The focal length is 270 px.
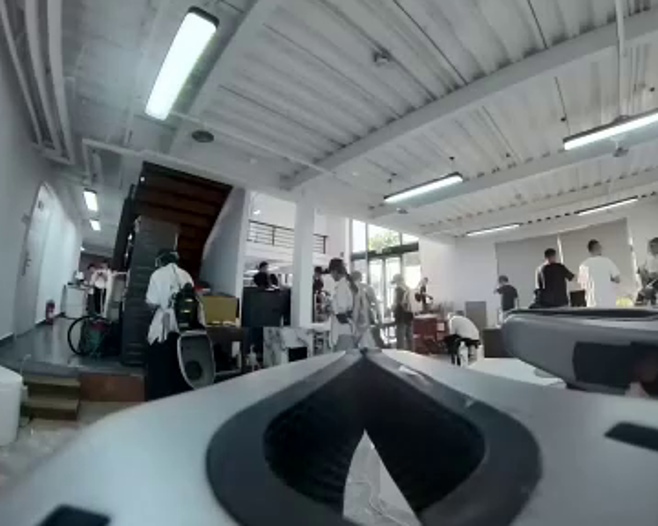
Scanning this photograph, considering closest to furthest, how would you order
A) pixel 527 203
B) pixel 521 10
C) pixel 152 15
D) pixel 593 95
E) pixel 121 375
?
pixel 521 10, pixel 152 15, pixel 593 95, pixel 121 375, pixel 527 203

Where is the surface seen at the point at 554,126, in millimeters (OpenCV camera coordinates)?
(2391, -1377, 2138)

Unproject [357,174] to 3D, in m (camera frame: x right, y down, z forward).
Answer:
(0.376, -1.197, 3.584)

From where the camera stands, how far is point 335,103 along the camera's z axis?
2174mm

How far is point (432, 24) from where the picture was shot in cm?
129.9

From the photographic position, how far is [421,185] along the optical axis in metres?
3.291

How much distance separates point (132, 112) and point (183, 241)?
2344 mm

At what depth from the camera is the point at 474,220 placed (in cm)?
438.5

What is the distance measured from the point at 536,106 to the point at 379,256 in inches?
137.44

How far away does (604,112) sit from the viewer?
174.4 centimetres

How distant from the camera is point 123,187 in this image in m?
3.600

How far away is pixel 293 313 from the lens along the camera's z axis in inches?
151.93

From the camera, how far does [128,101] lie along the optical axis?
6.662ft

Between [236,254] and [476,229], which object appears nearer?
[236,254]

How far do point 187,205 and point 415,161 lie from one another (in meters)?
3.139

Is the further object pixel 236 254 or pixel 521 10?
pixel 236 254

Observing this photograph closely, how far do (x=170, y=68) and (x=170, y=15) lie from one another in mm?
379

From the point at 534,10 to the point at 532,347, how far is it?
7.188ft

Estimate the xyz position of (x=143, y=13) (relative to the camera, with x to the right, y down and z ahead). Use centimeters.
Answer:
(-126.7, -154.2, 118.4)

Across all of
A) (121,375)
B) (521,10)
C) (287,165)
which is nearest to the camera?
(521,10)

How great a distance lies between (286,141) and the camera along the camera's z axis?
2.826m

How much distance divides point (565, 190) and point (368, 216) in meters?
3.499

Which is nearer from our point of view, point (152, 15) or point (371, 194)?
point (152, 15)
